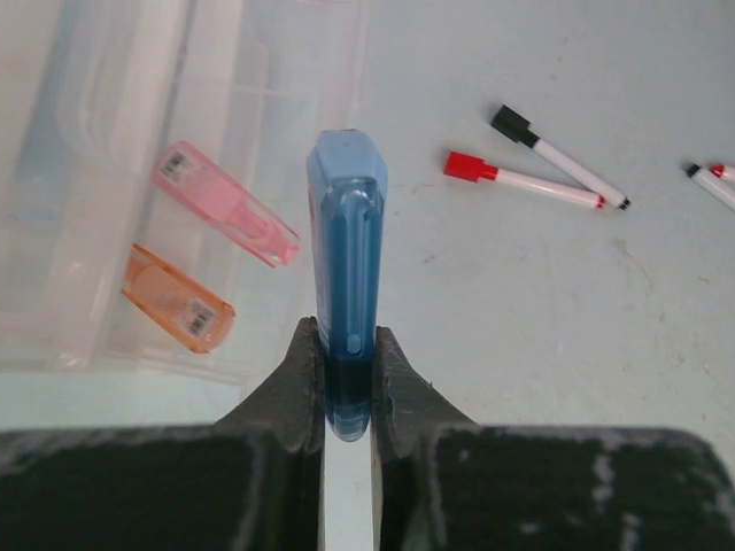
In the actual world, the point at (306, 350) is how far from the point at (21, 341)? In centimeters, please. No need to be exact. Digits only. 11
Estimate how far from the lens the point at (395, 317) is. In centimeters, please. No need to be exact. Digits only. 31
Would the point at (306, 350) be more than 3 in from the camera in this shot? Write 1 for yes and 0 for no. 1
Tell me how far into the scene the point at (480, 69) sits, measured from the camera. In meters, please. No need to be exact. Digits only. 0.35
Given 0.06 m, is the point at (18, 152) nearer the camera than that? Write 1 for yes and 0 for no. 0
